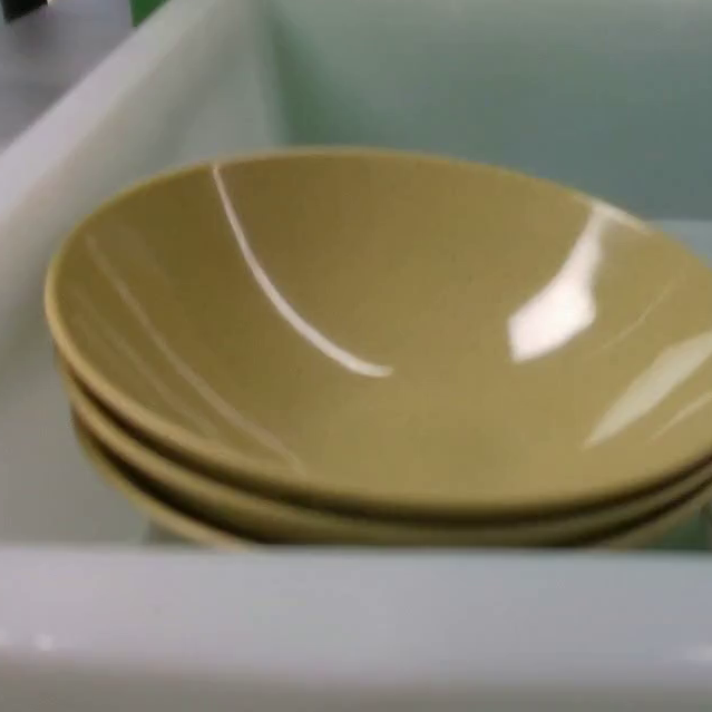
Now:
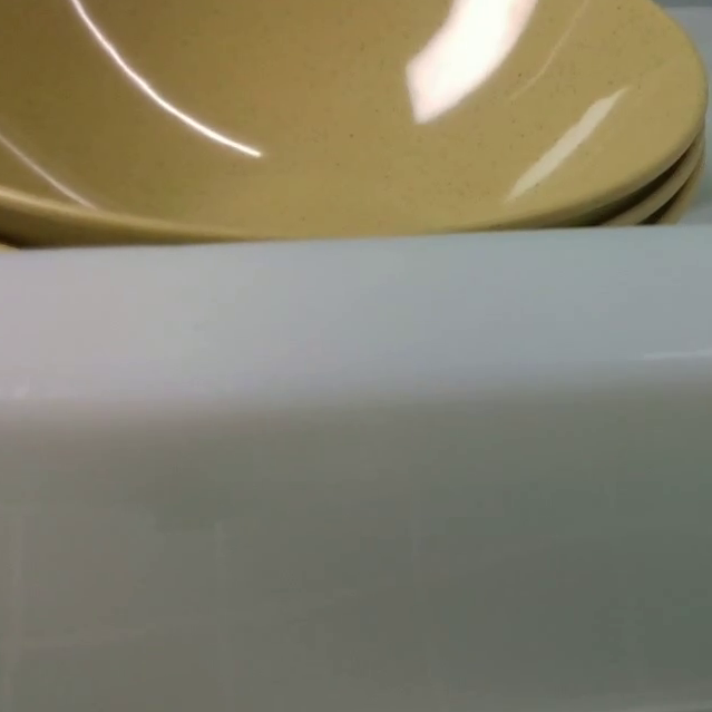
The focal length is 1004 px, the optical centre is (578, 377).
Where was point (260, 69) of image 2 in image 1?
[380, 297]
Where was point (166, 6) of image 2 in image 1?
[310, 246]
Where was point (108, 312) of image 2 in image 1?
[318, 638]
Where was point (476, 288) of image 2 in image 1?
[572, 631]
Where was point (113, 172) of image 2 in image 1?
[255, 388]
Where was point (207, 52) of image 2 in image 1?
[339, 283]
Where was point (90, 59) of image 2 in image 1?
[247, 292]
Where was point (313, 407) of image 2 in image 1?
out of view
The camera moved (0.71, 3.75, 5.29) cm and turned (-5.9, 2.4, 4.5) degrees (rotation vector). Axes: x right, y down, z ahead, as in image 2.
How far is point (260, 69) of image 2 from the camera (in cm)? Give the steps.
Match in image 1: (380, 297)
Lens distortion: small
With the camera's turn undone = (380, 297) rotated by (5.9, -2.4, -4.5) degrees = (323, 208)
Shift in y = 208 - 69 = 139 px
Pixels from centre = 208 - 377 = -169 px
Depth = (focal length · move down - pixels from centre · move ahead) / shift = (1004 · 3.75 - (-169) · 5.29) / 139 = (3765 - (-894.01)) / 139 = 4659.01 / 139 = 33.5 cm
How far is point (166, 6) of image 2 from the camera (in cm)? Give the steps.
Match in image 1: (310, 246)
Lens distortion: small
With the camera's turn undone = (310, 246) rotated by (5.9, -2.4, -4.5) degrees = (245, 161)
Shift in y = 161 - 6 = 155 px
Pixels from centre = 161 - 377 = -216 px
Depth = (focal length · move down - pixels from centre · move ahead) / shift = (1004 · 3.75 - (-216) · 5.29) / 155 = (3765 - (-1142.64)) / 155 = 4907.64 / 155 = 31.7 cm
